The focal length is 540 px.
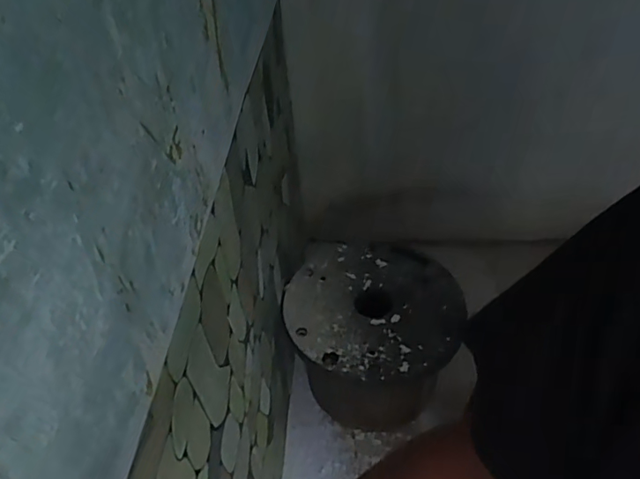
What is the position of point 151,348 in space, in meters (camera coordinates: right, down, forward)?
(-0.185, 0.119, 0.592)

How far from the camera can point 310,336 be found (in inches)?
56.03

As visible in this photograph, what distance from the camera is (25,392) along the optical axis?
1.211 ft

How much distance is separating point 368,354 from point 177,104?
89.4cm

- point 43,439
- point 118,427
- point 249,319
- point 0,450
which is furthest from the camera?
point 249,319

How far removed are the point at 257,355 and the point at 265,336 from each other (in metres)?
0.087

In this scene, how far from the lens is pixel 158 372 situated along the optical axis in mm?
609

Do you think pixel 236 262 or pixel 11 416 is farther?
pixel 236 262

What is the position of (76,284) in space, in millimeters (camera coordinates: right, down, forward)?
(-196, 36, 434)

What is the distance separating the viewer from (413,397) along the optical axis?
4.474 ft

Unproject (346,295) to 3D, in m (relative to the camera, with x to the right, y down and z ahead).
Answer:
(0.072, 0.156, 1.505)

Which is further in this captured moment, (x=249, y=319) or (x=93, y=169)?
(x=249, y=319)

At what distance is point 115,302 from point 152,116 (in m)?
0.206

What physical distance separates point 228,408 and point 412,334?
24.45 inches

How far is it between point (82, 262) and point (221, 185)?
43.2 cm

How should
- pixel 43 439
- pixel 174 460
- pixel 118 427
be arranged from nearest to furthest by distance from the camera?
pixel 43 439 < pixel 118 427 < pixel 174 460

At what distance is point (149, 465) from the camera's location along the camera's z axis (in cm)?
60.2

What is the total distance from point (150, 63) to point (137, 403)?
358mm

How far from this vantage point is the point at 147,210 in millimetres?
572

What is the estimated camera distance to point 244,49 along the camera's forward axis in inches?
39.79

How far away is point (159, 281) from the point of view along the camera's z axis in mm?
616

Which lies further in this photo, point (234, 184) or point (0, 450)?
point (234, 184)

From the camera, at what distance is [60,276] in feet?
1.346
